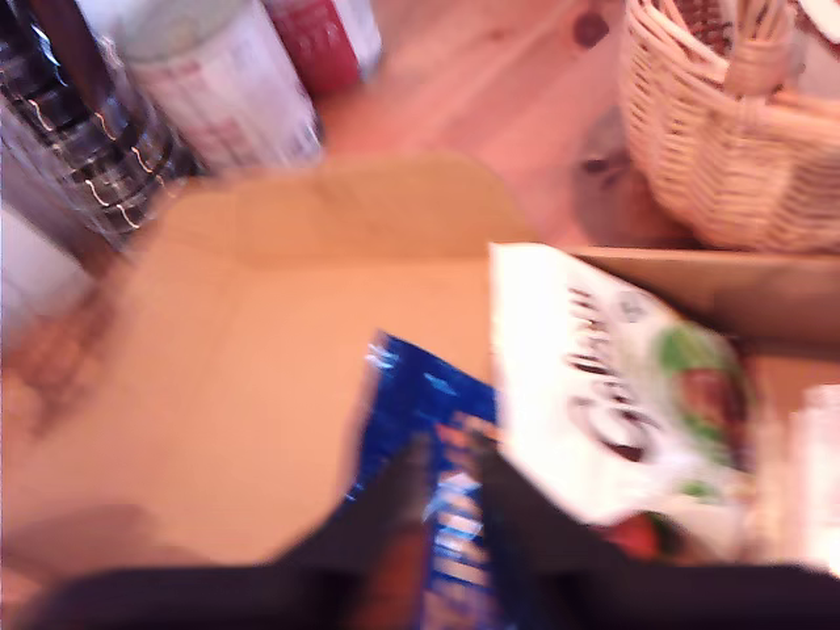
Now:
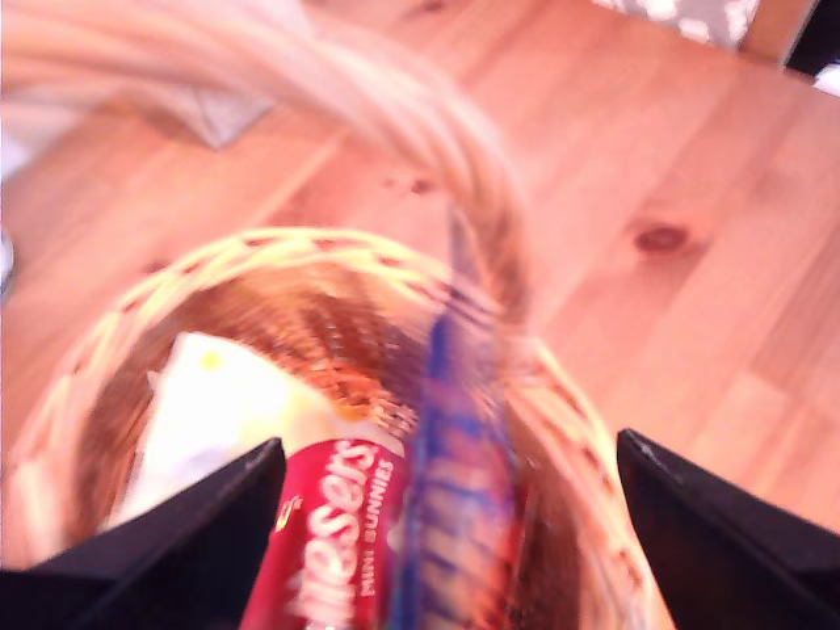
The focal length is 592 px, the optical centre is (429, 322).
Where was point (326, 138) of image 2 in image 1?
out of view
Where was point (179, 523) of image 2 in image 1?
on the gripper
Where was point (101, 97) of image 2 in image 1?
out of view
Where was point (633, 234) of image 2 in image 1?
out of view
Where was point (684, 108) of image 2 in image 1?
out of view
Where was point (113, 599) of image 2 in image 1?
on the gripper
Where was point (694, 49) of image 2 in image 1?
out of view
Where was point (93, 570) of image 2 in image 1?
on the gripper
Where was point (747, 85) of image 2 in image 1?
out of view
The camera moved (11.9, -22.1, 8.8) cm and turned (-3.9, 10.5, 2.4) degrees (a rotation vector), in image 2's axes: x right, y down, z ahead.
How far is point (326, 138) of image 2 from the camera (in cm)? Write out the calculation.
Same point in image 1: out of view, so can't triangulate
Estimated depth: about 41.0 cm
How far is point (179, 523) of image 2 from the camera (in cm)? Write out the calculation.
Same point in image 1: it moves with the camera, so can't triangulate
Estimated depth: about 9.3 cm
